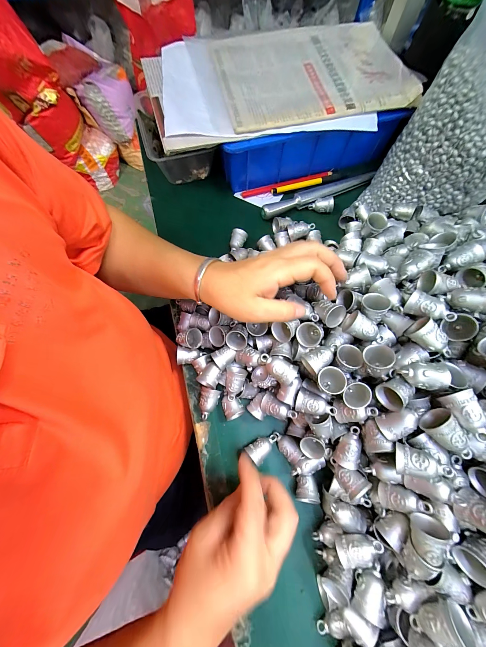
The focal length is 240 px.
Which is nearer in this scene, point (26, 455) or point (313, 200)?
point (26, 455)

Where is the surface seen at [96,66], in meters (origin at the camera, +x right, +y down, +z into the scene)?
(-0.836, -1.472, 1.363)

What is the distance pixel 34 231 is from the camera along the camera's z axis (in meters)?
0.151

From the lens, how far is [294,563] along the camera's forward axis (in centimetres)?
24.7

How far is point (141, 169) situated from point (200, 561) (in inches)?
70.39

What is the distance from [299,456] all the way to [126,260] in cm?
28.3

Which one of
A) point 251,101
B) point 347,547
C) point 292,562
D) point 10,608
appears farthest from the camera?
point 251,101

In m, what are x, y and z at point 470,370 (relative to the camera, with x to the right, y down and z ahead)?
(0.194, 0.040, 0.203)

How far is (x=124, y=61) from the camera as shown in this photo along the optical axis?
1534 mm

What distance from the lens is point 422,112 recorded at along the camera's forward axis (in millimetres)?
293

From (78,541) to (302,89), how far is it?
0.550 m

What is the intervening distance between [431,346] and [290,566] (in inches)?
10.25

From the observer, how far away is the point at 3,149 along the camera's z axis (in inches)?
5.35

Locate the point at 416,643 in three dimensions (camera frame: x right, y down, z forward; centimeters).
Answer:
(13.2, 24.4, 18.1)

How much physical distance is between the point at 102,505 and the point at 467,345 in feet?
1.055

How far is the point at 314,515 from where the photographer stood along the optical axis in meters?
0.259

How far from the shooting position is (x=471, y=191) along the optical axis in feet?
0.977

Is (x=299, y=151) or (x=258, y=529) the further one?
(x=299, y=151)

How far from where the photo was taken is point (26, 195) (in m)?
0.149

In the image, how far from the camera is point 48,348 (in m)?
0.147

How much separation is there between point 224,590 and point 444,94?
512 mm

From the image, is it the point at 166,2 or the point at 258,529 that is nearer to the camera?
the point at 258,529

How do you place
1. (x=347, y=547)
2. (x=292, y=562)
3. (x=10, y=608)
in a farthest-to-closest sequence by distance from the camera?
(x=292, y=562)
(x=347, y=547)
(x=10, y=608)
